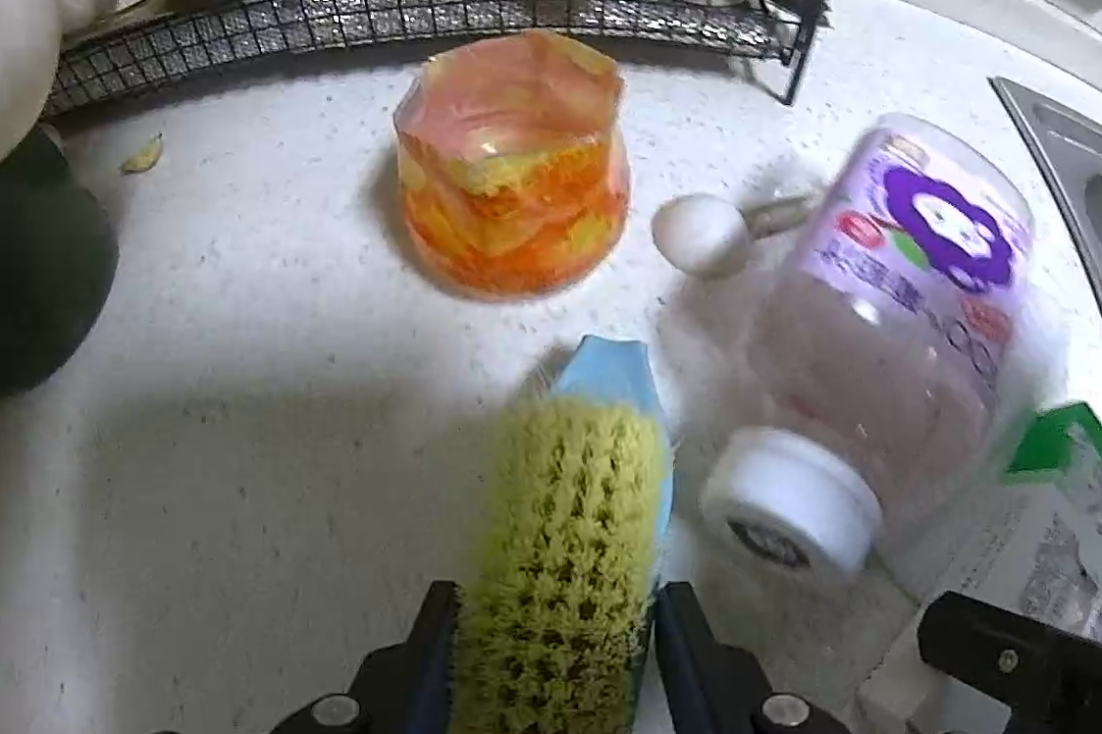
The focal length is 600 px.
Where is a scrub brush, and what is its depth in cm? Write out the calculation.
Pixel: (549, 637)
Edge pixels: (468, 584), (646, 615)
Size in the image = sqrt((646 - 468)^2 + (615 - 584)^2) = 181 px
Physical size ≈ 2.9 cm
Depth = focal length * physical size / size in the image = 600 * 2.9 / 181 = 9.6 cm
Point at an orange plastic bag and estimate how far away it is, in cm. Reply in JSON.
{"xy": [510, 149], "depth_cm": 12.8}
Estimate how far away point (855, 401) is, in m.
0.121
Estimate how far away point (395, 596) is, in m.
0.144
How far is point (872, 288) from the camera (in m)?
0.113
